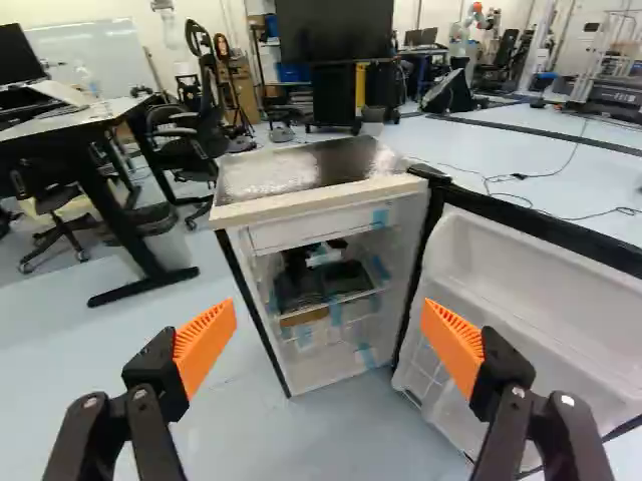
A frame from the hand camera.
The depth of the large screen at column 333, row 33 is 126.1 in.
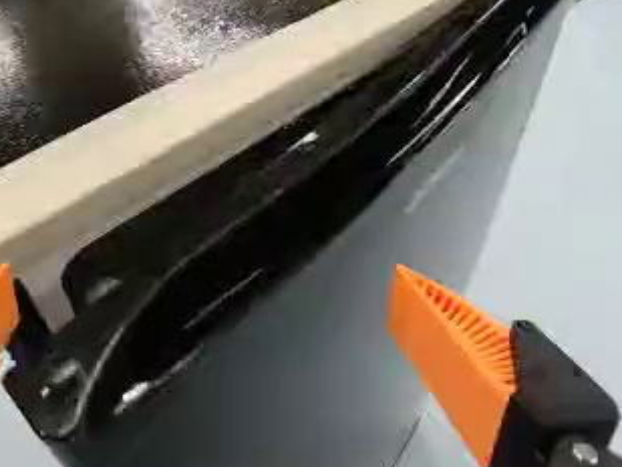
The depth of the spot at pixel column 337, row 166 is 9.4 in.
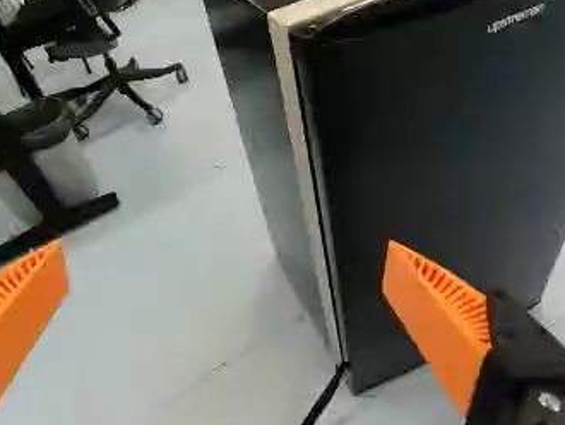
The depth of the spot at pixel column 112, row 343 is 42.8 in.
